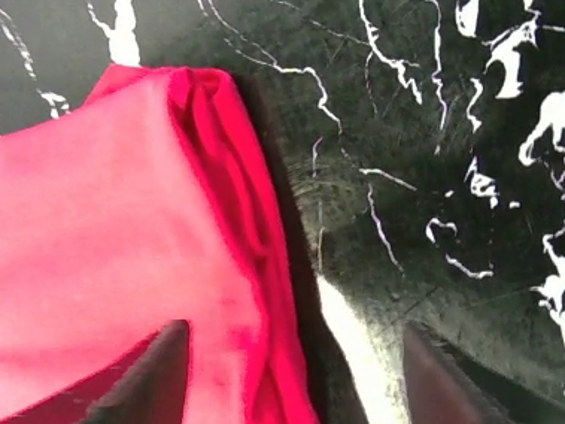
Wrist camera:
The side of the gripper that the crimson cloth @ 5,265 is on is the left.
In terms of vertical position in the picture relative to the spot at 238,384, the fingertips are further up.
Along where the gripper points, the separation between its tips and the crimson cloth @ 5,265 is 0.05 m.
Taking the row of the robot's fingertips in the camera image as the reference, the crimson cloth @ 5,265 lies above it.
